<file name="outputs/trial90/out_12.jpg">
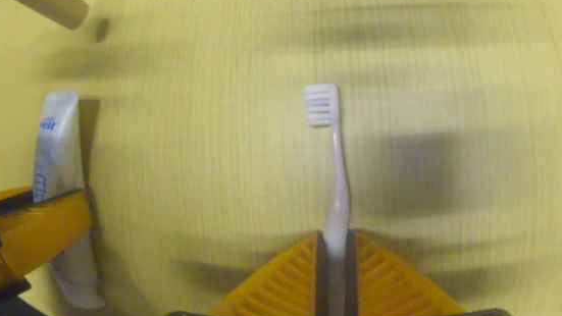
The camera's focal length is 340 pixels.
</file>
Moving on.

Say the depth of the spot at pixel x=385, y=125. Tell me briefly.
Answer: It's 0.148 meters away.
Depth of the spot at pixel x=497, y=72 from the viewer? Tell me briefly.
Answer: Its depth is about 0.133 meters.
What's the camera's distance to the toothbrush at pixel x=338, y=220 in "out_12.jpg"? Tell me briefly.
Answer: It's about 0.149 meters away.
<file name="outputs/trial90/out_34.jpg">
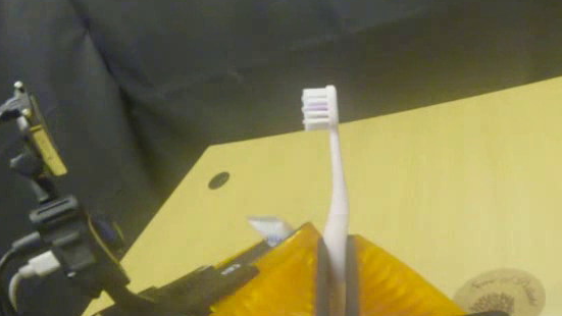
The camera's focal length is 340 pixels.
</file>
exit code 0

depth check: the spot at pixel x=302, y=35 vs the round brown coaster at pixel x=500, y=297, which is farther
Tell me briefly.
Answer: The spot at pixel x=302, y=35, by depth.
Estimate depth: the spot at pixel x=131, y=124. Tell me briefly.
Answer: 1.078 meters or so.
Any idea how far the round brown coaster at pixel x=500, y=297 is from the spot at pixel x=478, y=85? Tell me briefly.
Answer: The distance is about 0.427 meters.
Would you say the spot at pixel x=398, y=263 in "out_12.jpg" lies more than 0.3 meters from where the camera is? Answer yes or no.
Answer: no
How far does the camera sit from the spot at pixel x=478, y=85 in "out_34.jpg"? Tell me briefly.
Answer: 0.504 meters, roughly.
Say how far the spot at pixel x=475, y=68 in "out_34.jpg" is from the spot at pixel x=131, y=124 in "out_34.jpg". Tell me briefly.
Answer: It comes to 1.038 meters.
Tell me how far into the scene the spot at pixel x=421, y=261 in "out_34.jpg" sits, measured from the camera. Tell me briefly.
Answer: Around 0.322 meters.
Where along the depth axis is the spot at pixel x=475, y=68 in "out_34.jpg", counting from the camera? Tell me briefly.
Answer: Around 0.487 meters.
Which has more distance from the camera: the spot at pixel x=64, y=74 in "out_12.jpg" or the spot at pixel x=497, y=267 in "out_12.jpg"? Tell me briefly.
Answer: I'd go with the spot at pixel x=64, y=74 in "out_12.jpg".
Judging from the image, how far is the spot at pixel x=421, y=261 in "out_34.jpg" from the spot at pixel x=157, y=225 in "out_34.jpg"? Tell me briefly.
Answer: Around 0.544 meters, point to point.
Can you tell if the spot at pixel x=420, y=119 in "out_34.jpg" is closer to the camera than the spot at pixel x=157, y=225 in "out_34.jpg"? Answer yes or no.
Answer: yes
